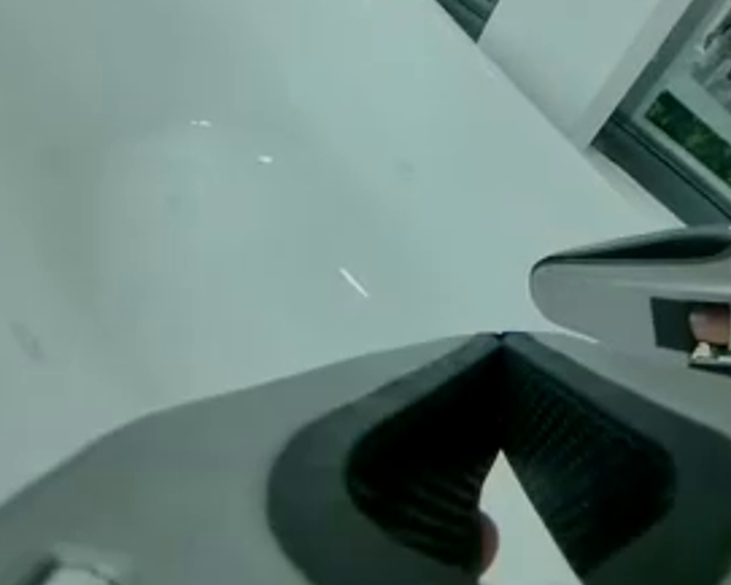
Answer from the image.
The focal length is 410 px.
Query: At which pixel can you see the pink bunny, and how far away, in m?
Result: This image doesn't seem to have a pink bunny in it.
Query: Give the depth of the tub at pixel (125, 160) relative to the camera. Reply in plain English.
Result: The depth of the tub at pixel (125, 160) is 0.742 m.
